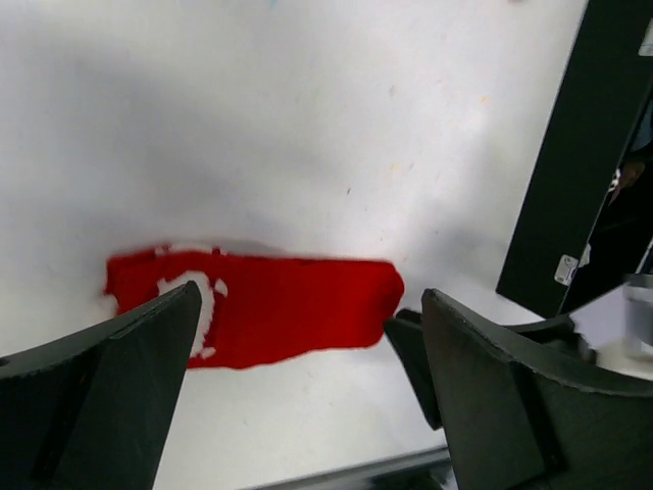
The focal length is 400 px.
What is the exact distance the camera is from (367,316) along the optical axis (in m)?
0.356

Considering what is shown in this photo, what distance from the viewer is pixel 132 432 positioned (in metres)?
0.099

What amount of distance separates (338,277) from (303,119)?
0.126 m

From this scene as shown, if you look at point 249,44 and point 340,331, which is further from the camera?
point 340,331

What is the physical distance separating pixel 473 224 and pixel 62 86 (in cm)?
35.8

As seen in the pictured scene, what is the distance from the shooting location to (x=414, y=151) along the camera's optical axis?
0.315m

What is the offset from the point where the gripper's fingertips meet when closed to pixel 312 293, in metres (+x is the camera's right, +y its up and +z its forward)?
(-0.003, -0.017, 0.157)

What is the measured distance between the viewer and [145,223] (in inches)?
8.49

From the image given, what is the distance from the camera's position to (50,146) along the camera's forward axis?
0.584ft

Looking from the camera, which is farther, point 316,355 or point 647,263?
point 647,263

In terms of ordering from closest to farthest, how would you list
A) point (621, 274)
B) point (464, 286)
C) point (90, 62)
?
point (90, 62) → point (464, 286) → point (621, 274)

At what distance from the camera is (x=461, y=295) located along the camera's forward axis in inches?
17.67

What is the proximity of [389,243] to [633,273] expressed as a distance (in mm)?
458

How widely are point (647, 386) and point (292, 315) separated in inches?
10.01

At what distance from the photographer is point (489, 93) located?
13.40 inches

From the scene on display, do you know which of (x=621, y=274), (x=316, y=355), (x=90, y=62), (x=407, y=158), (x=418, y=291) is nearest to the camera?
(x=90, y=62)

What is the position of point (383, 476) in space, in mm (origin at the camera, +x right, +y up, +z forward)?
(73, -287, 497)

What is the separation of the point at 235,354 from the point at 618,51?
421 millimetres

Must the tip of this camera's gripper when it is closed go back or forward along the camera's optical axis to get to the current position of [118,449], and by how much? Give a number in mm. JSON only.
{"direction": "back", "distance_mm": 56}

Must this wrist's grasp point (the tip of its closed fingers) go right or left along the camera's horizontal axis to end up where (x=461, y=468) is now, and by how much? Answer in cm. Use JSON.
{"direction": "right", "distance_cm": 4.2}

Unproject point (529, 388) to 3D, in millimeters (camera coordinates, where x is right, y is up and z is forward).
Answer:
(37, -25, 71)

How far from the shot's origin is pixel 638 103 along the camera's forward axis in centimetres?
35.0

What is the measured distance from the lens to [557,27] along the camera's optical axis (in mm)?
360

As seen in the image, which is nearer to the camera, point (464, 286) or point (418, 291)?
point (418, 291)

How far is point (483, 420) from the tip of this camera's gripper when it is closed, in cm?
7.5

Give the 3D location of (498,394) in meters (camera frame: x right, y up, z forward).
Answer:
(0.036, -0.031, 0.083)

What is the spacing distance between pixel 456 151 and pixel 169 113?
0.241 meters
